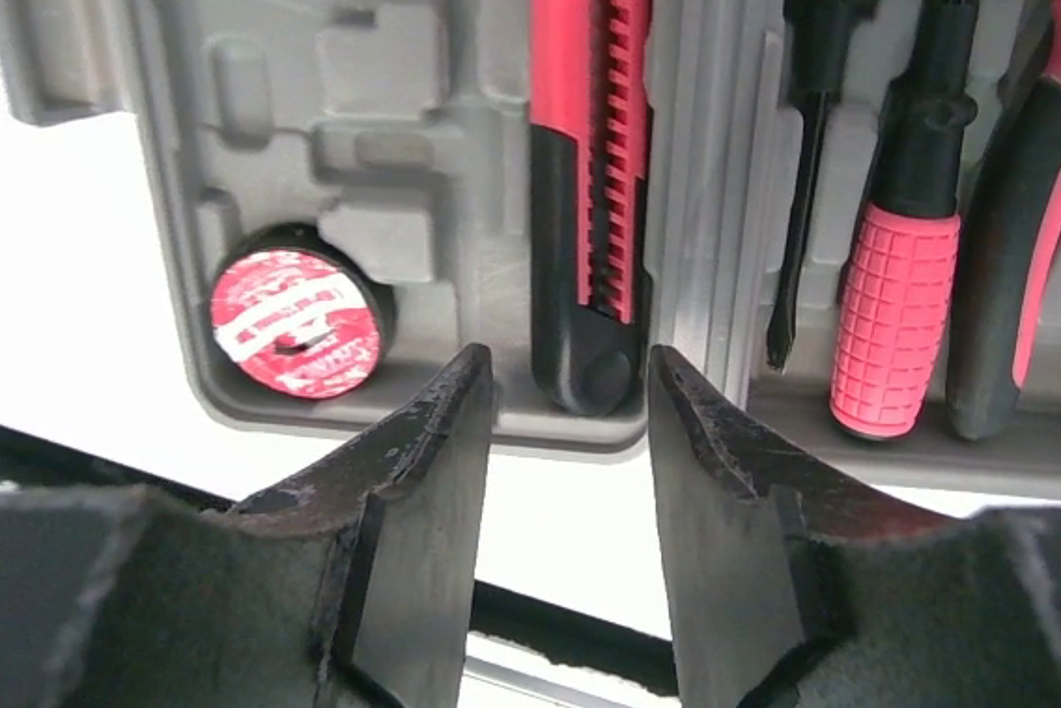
Which way in the image, up or down, should the robot move the red label to put it at the grey case seen at [273, 32]?
Up
Is the red label over 7 centimetres wide?
No
